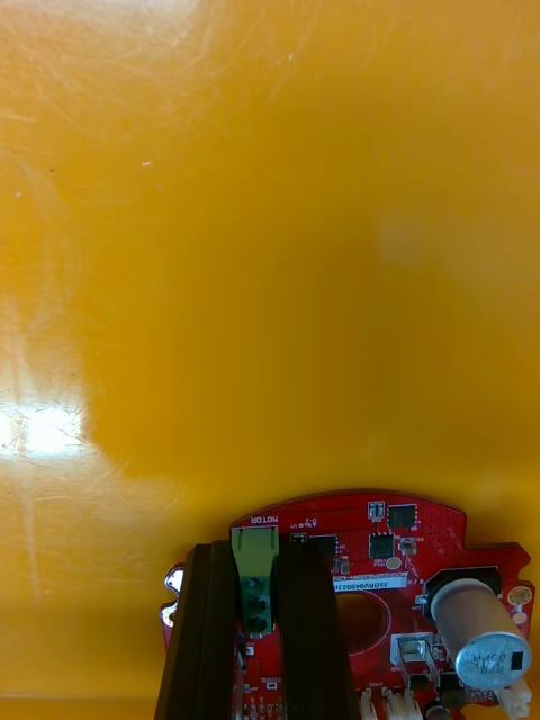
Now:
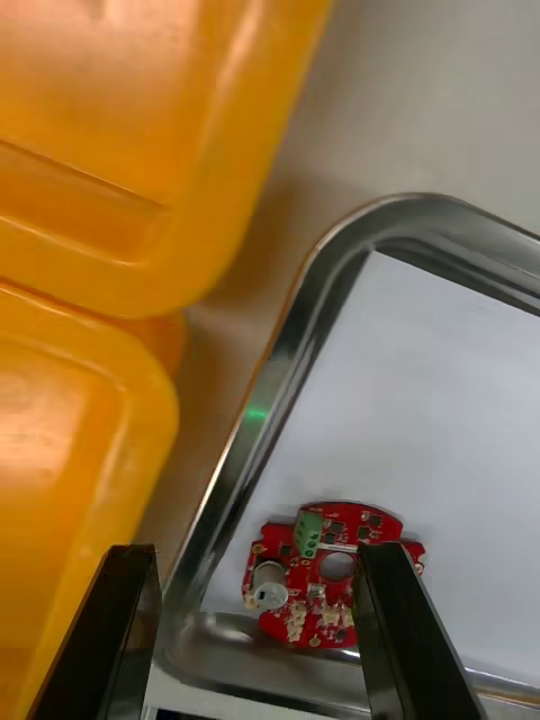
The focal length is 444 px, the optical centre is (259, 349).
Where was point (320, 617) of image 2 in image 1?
out of view
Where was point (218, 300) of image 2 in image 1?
out of view
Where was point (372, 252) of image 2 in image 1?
out of view
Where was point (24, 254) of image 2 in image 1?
out of view
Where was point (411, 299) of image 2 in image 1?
out of view
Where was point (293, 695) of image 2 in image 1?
out of view
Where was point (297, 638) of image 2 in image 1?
out of view
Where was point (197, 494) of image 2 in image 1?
out of view
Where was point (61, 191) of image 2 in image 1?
out of view
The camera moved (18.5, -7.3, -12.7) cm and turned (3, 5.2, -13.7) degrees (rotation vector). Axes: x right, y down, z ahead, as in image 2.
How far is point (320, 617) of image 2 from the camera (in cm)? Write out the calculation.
In image 1: out of view, so can't triangulate
Depth ≈ 23.1 cm
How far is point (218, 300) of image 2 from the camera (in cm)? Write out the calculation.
In image 1: out of view, so can't triangulate
Depth ≈ 17.8 cm
